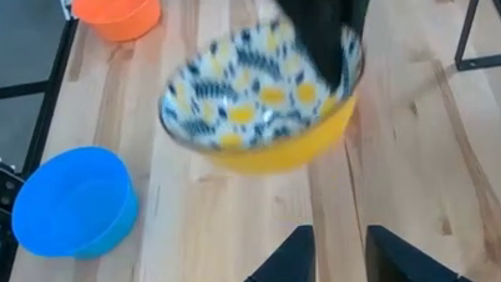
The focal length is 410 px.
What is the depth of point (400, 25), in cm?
52.4
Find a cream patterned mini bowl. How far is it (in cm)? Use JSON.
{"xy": [247, 95], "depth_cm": 28.8}
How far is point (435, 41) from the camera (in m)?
0.504
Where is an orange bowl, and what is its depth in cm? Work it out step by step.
Position in the image: (115, 4)
Opposite edges: (72, 3), (158, 3)
Span in pixels = 158 - 72 = 86 px
Real span ≈ 11.9 cm
Depth = focal length · real span / span in pixels = 410 · 11.9 / 86 = 56.7 cm
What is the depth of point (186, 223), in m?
0.421
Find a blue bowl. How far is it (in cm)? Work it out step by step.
Position in the image: (76, 206)
Opposite edges: (15, 202), (137, 202)
Span in pixels = 137 - 15 = 122 px
Real span ≈ 11.8 cm
Depth = focal length · real span / span in pixels = 410 · 11.8 / 122 = 39.7 cm
